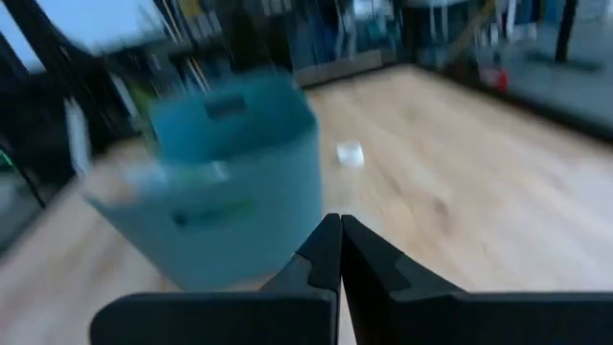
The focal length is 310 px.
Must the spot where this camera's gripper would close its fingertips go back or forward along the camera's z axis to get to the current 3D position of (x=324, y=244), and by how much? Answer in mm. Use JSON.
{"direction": "back", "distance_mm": 29}

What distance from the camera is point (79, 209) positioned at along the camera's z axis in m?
0.458

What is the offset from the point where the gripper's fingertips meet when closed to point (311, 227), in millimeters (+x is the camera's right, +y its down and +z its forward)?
(-11, 28, 163)

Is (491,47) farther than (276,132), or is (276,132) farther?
(491,47)

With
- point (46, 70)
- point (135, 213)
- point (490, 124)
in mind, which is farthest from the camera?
point (46, 70)

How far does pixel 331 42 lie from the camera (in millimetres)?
3096

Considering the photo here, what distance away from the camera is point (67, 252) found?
371 millimetres

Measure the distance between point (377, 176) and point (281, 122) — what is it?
152 mm

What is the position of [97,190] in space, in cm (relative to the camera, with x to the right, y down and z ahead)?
(-35.2, 2.6, 50.4)

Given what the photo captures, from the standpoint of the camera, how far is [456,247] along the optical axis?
0.854 feet

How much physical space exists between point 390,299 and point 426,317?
0.56 inches

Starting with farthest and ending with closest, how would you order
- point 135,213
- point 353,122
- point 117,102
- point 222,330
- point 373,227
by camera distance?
1. point 117,102
2. point 353,122
3. point 373,227
4. point 135,213
5. point 222,330

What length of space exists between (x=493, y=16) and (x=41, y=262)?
158.64 inches

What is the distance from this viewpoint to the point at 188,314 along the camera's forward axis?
1.40 inches

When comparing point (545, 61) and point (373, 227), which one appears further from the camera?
point (545, 61)

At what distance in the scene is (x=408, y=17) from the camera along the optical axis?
268.5cm

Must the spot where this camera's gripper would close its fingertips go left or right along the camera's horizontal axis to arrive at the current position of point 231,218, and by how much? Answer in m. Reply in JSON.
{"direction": "left", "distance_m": 0.071}

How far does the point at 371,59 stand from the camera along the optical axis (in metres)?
0.789

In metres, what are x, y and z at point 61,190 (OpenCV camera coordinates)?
(-0.436, 0.028, 0.534)

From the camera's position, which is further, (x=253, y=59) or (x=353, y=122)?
(x=253, y=59)

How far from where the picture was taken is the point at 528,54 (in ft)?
10.333

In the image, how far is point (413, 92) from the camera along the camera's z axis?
0.585 meters

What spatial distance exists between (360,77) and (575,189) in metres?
0.526

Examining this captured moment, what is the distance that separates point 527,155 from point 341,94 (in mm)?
389

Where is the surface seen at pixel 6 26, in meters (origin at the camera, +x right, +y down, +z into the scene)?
(-0.591, -0.285, 0.596)

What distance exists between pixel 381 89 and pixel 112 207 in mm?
542

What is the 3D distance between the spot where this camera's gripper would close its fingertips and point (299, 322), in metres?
0.074
